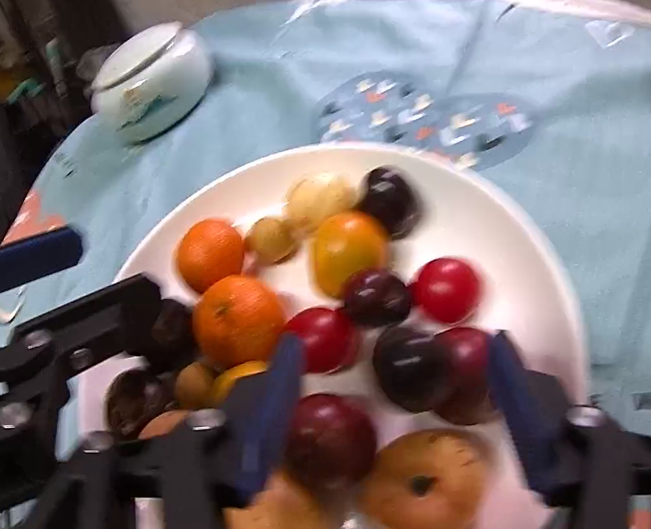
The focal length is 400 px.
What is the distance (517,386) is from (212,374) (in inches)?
5.61

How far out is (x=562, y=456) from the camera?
6.1cm

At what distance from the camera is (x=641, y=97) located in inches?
8.28

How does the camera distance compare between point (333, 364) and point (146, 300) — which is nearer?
point (146, 300)

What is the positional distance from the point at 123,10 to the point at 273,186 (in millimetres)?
1518

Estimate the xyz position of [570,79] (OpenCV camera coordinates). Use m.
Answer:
(0.182, -0.141, 0.240)

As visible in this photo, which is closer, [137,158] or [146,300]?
[146,300]

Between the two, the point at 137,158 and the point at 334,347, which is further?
the point at 137,158

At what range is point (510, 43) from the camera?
282mm

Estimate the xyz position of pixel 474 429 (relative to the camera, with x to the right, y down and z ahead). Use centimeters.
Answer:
(5.7, 6.8, 14.5)

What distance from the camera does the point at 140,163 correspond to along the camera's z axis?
0.356m

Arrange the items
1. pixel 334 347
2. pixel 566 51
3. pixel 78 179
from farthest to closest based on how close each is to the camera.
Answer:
pixel 78 179 > pixel 566 51 > pixel 334 347

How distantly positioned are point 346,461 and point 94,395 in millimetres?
155

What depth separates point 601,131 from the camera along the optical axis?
21.1 centimetres

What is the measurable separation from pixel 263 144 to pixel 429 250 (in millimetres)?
172

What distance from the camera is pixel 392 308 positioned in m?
0.162

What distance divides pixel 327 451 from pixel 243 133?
269mm

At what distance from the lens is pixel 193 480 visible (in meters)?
0.062

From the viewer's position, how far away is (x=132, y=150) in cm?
38.6

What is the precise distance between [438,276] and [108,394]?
182 millimetres

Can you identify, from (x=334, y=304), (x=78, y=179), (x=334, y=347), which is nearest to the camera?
(x=334, y=347)

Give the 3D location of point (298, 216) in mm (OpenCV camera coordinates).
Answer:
(-15, -25, 212)

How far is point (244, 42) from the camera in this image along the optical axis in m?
0.432
